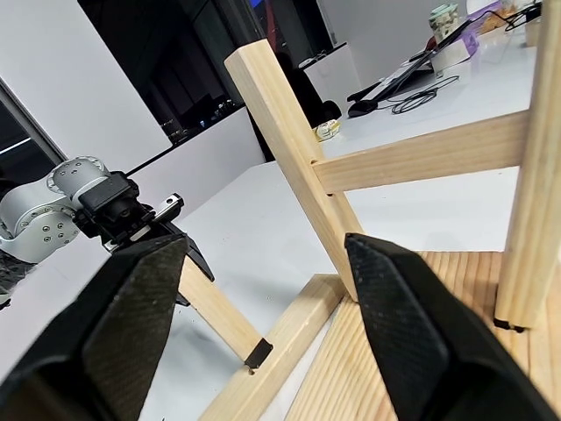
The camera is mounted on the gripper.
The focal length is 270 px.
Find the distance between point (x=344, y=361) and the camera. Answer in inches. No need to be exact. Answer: 7 inches, roughly.
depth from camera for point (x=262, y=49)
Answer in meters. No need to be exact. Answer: Estimated at 0.19 meters.
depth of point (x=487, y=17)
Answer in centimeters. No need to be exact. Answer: About 88 centimeters.
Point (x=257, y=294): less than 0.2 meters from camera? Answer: No
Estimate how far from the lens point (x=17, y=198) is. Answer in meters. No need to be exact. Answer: Its depth is about 0.25 meters.
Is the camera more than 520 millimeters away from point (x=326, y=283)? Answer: No
